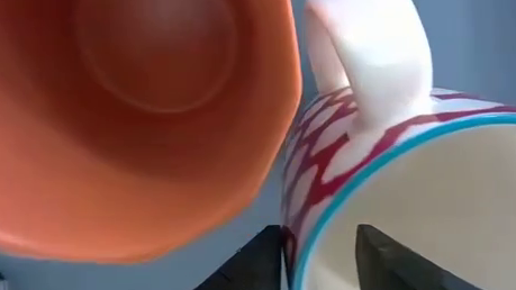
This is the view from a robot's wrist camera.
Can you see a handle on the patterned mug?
Yes, the patterned mug has a handle.
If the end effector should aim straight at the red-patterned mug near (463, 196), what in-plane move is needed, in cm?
Right by 4.4 centimeters, then up by 1.1 centimeters
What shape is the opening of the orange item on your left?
Its opening is round.
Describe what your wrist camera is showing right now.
I see an orange, open-topped container on the left and a white mug with a red pattern and a blue rim on the right, close together on a grey-blue surface. Dark gripper fingers show at the bottom, with one reaching in front of the mug's pale inside.
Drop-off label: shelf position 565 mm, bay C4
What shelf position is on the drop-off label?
565 mm
